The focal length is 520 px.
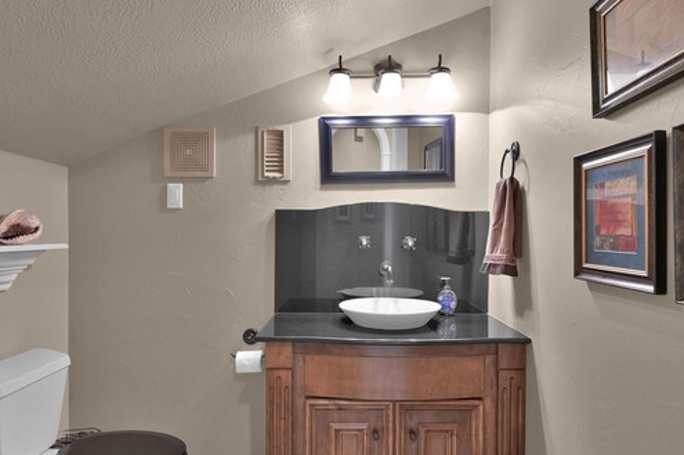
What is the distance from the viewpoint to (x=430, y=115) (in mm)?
2498

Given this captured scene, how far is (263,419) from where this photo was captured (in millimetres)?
2499

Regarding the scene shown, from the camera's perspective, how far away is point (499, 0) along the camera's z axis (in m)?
2.32

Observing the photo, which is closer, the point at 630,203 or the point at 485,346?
the point at 630,203

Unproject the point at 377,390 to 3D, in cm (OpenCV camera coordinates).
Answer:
(14, 61, 193)

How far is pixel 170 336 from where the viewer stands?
252 cm

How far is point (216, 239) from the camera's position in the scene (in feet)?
8.28

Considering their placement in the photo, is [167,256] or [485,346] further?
[167,256]

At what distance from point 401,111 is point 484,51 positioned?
0.48 m

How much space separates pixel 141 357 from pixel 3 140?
3.76 feet

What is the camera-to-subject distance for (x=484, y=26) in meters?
2.49

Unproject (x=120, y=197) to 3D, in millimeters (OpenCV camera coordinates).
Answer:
(-1074, -147, 2533)

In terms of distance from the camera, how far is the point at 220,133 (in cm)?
253

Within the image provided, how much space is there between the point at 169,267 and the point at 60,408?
0.76 meters

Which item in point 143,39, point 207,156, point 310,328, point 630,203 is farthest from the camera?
point 207,156

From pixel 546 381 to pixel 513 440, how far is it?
33cm

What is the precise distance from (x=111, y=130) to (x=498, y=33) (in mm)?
1801

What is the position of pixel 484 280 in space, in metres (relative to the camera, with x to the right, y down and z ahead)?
(0.68, 0.25, 2.48)

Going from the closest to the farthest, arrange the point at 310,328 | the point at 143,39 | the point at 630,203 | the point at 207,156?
the point at 630,203 < the point at 143,39 < the point at 310,328 < the point at 207,156

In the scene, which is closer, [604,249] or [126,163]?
[604,249]

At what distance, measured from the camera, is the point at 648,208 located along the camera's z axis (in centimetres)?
117

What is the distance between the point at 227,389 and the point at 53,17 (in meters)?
1.73

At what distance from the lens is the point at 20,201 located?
2.16 m
